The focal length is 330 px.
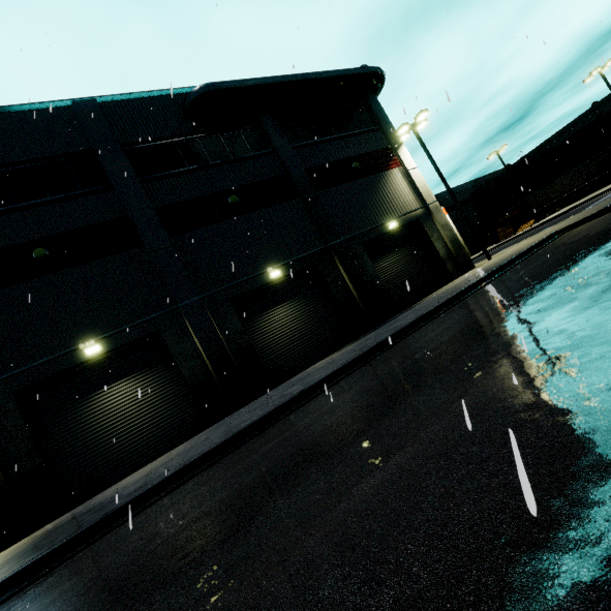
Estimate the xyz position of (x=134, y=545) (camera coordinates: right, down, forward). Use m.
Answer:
(-2.58, 3.64, 4.95)

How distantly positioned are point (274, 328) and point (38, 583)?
10.9 meters

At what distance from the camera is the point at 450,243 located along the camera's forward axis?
20566mm

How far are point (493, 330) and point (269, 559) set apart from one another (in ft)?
17.0

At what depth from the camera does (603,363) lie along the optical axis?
2966 millimetres

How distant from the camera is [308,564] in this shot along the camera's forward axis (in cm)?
243

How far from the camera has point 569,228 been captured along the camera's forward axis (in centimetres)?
1526

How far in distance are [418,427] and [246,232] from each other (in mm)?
13806

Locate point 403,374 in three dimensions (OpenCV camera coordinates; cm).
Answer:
(188, 133, 625)

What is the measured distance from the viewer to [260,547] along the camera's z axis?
3032mm

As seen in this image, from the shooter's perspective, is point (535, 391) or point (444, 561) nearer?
point (444, 561)

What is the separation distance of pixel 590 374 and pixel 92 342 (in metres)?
14.0

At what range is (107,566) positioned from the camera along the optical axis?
473cm

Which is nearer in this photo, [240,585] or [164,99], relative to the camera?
[240,585]

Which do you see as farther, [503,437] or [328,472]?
[328,472]

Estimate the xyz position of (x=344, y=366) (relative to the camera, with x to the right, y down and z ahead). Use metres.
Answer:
(1.16, 1.81, 9.67)

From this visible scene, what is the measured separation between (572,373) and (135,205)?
51.0 ft

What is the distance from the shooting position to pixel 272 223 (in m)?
16.6

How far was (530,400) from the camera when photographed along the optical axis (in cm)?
301

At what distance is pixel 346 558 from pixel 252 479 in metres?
3.08

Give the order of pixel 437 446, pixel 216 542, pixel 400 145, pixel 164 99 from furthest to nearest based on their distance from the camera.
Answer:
pixel 400 145 > pixel 164 99 > pixel 216 542 > pixel 437 446

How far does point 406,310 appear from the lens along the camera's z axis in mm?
16862

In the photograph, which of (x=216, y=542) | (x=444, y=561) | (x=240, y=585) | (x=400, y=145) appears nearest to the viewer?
(x=444, y=561)
